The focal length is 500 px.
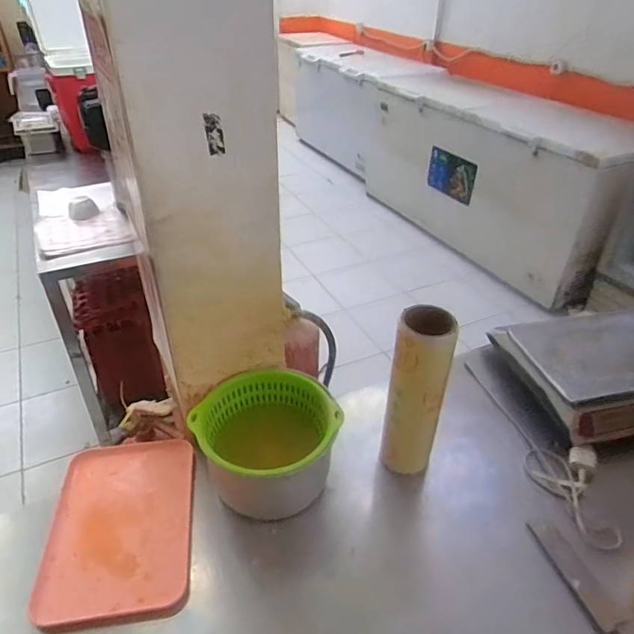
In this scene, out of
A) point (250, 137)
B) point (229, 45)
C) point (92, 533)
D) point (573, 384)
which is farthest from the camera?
point (573, 384)

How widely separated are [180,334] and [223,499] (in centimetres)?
29.5

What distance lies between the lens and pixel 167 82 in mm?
620

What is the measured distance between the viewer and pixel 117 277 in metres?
1.766

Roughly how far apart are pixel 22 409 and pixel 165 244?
1.829 m

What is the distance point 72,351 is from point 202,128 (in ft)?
3.905

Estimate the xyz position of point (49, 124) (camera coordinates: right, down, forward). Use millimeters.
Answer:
(-1301, -937, 2448)

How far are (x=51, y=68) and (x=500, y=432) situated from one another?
256.2cm

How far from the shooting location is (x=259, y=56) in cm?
65.2

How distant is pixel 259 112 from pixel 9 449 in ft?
6.351

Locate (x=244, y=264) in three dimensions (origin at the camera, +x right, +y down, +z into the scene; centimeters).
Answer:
(-11.7, -8.5, 81.2)

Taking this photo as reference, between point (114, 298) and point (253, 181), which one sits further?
point (114, 298)

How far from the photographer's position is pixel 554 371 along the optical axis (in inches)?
40.68

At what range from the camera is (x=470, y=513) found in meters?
0.888

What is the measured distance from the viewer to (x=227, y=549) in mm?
807

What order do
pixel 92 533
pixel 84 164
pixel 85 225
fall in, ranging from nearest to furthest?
pixel 92 533 → pixel 85 225 → pixel 84 164

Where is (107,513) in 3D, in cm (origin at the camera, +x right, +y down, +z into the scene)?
(-35.5, 33.3, 85.3)

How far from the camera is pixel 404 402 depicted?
82.9cm

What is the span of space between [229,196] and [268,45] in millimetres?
205

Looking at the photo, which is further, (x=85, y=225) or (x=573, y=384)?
(x=85, y=225)

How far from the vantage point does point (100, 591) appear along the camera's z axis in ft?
2.450

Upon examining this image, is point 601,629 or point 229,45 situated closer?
point 229,45

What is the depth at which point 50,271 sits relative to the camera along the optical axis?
148.6 cm
